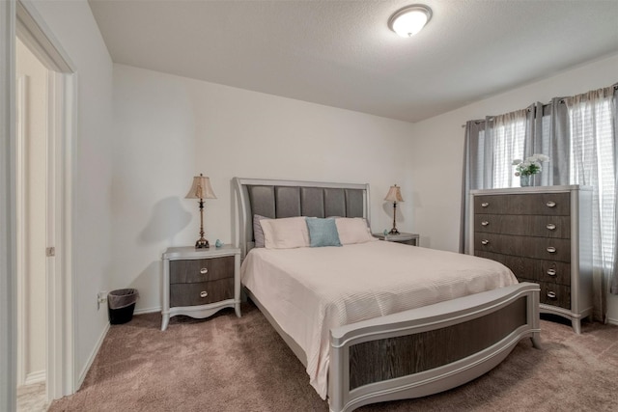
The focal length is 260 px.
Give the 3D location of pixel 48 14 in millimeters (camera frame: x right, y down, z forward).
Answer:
(-1313, -964, 1322)

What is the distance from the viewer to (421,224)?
4539 millimetres

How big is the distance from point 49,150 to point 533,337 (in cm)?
358

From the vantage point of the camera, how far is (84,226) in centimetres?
180

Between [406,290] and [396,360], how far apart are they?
373 millimetres

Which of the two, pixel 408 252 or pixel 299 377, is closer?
pixel 299 377

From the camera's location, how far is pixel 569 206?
95.0 inches

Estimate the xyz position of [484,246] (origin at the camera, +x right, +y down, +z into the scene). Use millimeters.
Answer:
(2054, 475, 3072)

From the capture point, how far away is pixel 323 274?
5.79 ft

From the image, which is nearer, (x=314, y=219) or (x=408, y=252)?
(x=408, y=252)

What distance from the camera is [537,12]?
6.38 ft

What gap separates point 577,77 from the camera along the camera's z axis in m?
2.74

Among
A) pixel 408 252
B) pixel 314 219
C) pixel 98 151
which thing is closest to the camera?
pixel 98 151

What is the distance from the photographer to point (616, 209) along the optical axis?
246 centimetres

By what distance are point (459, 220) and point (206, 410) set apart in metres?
3.87

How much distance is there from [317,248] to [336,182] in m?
1.37

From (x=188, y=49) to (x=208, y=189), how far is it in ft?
4.37

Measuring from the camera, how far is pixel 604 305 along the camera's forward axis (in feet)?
8.41

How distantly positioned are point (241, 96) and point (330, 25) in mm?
1553

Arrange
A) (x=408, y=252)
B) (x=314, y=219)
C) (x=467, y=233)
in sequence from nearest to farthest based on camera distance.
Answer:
(x=408, y=252) → (x=314, y=219) → (x=467, y=233)

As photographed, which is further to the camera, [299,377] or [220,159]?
[220,159]

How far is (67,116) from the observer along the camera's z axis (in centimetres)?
161

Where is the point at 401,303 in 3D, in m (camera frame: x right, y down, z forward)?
(0.53, 0.56, 1.52)
